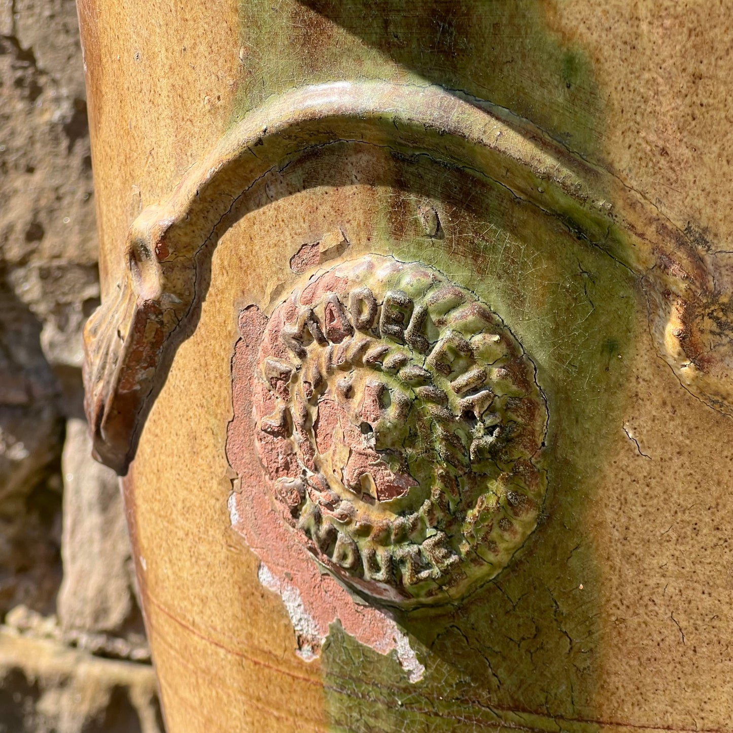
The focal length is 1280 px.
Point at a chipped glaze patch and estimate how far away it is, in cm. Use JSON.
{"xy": [285, 546], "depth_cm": 34.3}
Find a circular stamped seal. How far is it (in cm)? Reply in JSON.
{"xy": [399, 431], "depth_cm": 30.9}
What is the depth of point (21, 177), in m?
0.51
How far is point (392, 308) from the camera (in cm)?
30.4
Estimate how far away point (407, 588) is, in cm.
32.1
